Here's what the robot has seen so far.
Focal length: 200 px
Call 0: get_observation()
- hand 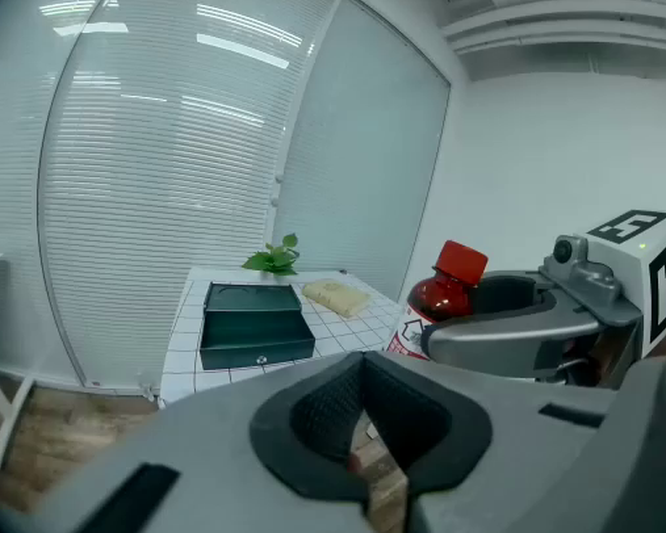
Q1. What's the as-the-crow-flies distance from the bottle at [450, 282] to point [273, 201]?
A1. 89 cm

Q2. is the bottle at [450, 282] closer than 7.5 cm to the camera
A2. No

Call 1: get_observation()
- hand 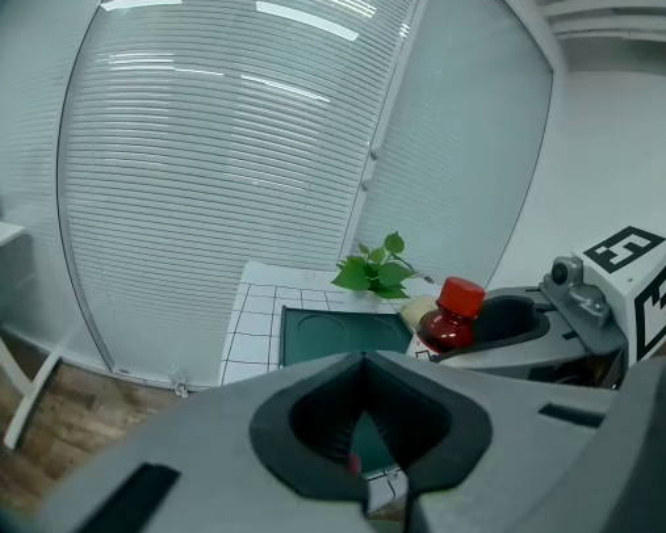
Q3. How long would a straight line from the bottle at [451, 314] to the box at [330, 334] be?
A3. 24 cm

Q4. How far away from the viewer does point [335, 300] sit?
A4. 55 cm

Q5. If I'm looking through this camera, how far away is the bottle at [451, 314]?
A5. 12 cm

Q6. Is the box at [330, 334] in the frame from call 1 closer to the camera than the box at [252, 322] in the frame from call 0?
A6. Yes

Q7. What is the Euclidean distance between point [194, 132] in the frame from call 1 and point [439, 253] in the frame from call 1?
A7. 106 cm

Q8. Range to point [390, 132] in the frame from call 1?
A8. 58 cm

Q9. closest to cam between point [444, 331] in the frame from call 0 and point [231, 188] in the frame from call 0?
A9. Point [444, 331] in the frame from call 0

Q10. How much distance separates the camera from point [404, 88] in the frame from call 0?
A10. 95 cm

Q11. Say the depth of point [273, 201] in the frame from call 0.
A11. 87 cm

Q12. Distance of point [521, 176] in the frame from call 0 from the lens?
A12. 80 cm

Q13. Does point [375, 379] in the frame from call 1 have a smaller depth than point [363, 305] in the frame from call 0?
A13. Yes

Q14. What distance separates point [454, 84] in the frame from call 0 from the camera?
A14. 105 cm

